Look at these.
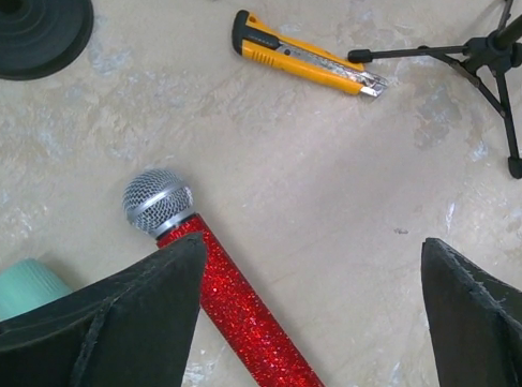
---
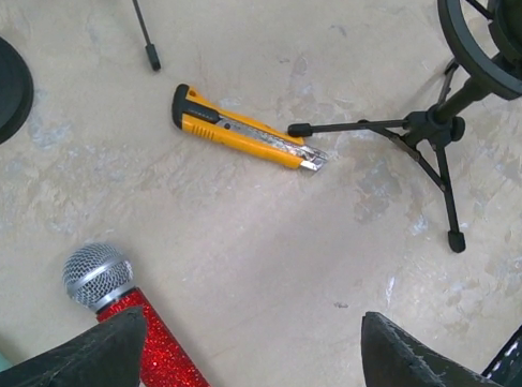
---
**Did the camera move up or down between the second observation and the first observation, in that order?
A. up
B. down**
B. down

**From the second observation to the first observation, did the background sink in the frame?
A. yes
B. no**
B. no

